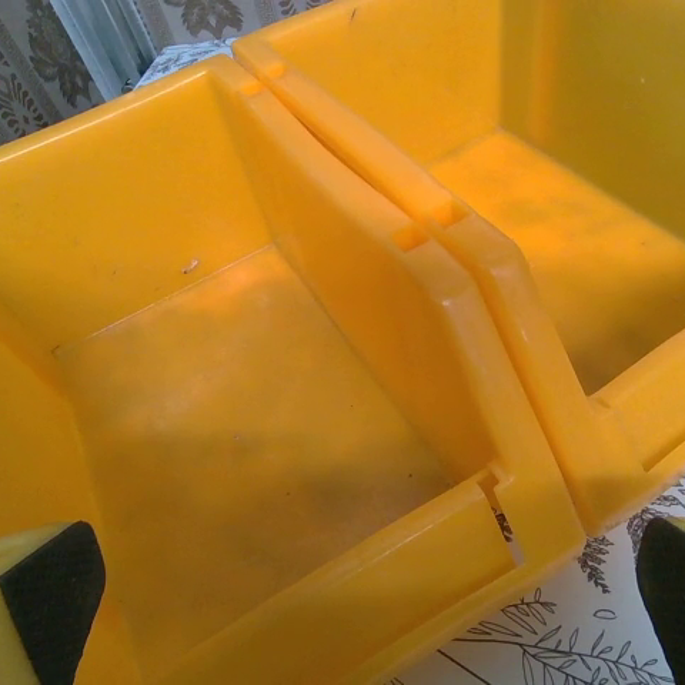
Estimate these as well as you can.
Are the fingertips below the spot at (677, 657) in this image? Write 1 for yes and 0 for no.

0

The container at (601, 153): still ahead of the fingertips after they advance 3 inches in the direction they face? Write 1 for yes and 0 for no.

1

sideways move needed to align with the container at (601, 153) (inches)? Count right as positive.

3.7

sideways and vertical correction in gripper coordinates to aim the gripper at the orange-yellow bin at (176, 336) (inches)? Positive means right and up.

(-2.9, -0.8)

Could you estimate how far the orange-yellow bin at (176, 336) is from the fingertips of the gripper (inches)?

5.9

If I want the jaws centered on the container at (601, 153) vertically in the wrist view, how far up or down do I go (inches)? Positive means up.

1.7

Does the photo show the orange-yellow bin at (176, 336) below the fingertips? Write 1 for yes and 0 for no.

0

